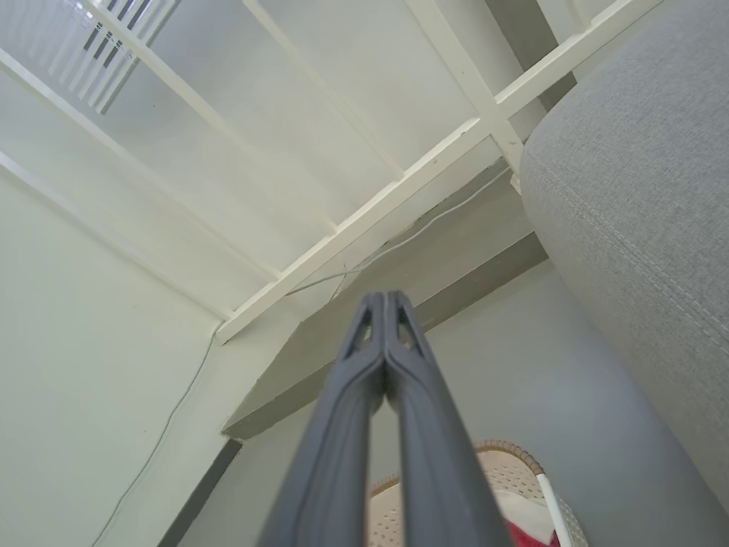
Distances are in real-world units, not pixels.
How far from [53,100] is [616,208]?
88.2 cm

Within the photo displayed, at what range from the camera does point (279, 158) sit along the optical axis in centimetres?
96.2

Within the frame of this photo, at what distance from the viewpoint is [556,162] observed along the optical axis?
1.073ft

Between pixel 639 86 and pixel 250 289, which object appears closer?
pixel 639 86

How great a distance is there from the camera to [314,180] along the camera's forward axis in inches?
39.22

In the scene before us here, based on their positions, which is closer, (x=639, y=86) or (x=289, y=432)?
(x=639, y=86)

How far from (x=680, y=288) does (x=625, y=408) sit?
33.3 cm

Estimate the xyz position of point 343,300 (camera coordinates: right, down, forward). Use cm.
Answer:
(-5.7, 7.6, 101.5)

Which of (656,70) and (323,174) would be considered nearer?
(656,70)

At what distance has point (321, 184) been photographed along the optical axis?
1.004 metres

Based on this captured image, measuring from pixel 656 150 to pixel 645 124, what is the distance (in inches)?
1.21

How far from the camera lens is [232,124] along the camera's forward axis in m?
0.909

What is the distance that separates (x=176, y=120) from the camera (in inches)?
34.78

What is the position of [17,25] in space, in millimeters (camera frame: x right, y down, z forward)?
(-744, -531, 749)

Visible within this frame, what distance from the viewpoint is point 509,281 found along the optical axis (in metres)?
0.709

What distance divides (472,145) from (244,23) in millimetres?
561

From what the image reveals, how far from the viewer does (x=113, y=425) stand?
865 millimetres
